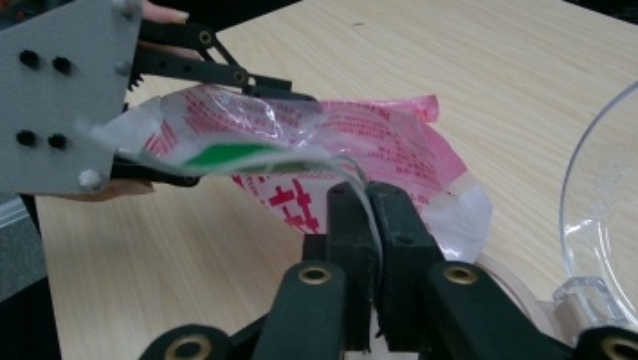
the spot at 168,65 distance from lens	7 in.
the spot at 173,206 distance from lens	12 in.
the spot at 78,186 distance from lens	5 in.
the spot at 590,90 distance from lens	14 in.
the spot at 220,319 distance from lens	9 in.
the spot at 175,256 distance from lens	11 in.
